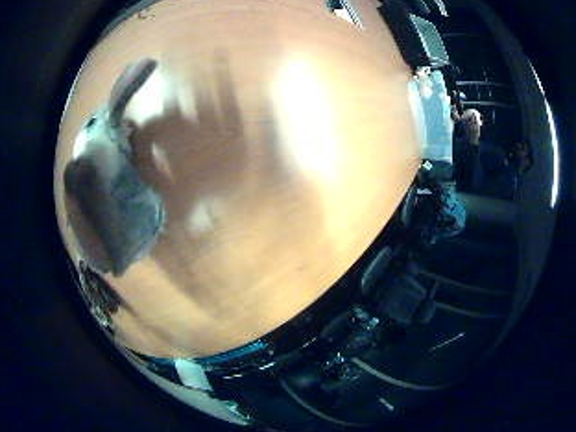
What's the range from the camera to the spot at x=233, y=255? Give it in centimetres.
Roughly 17.2 centimetres.

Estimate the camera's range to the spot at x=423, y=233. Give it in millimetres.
Roughly 1238 millimetres.

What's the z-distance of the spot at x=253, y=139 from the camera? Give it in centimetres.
Roughly 13.6 centimetres.

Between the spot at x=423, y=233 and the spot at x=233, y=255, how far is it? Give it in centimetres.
Roughly 203.9 centimetres.

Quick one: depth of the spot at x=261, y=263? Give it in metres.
Roughly 0.196 metres.

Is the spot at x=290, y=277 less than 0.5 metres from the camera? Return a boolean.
True

